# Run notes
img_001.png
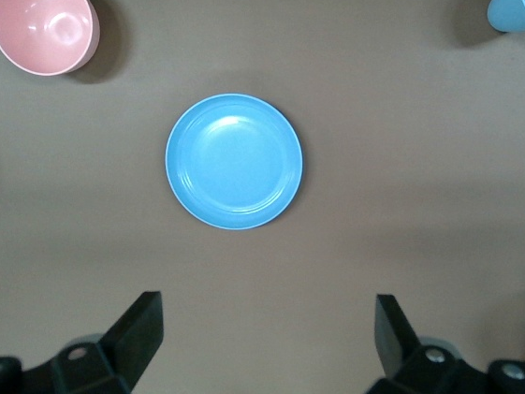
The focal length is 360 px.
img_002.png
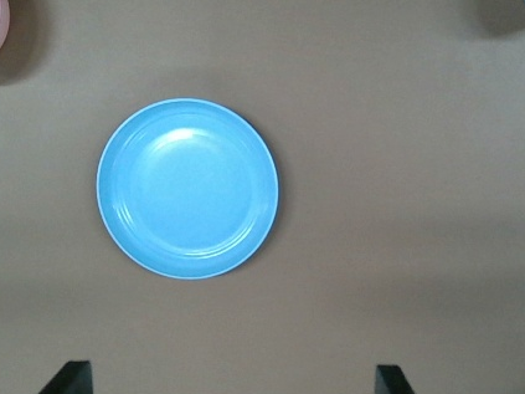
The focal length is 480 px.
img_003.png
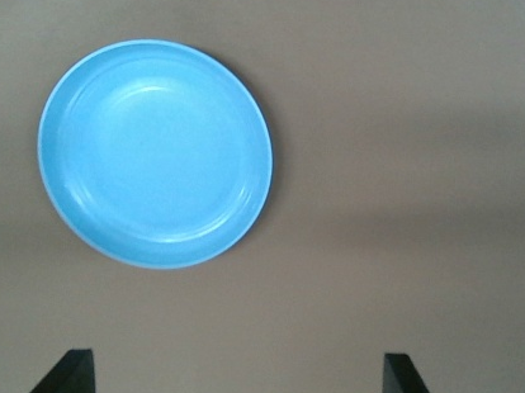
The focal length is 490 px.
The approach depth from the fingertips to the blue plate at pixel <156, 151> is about 27.4cm.
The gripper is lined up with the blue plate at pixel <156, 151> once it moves 9.1cm left and 5.9cm up.
